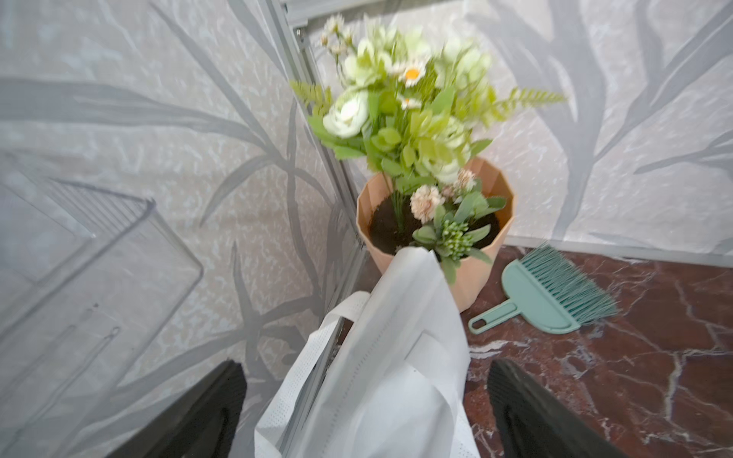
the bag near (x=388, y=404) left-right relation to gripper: Right
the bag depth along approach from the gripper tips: 4.7 cm
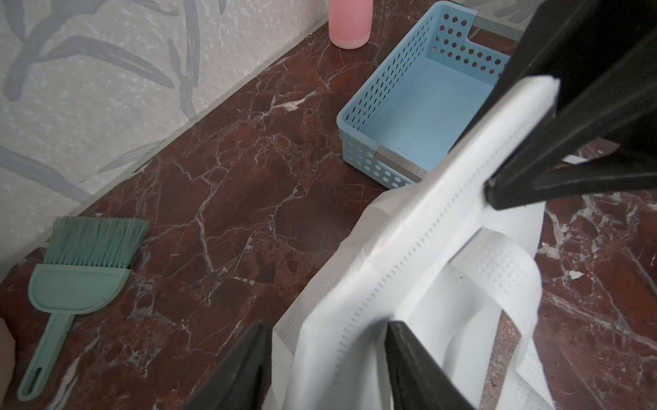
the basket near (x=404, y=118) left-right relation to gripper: Right
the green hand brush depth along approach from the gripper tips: 15.6 cm
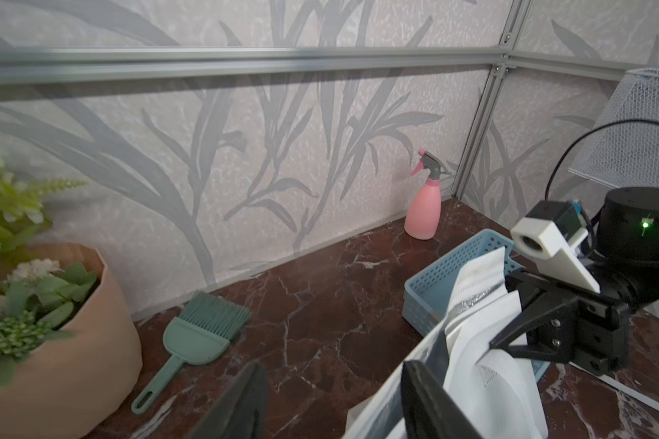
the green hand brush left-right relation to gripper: Left
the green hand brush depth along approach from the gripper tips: 26.3 cm
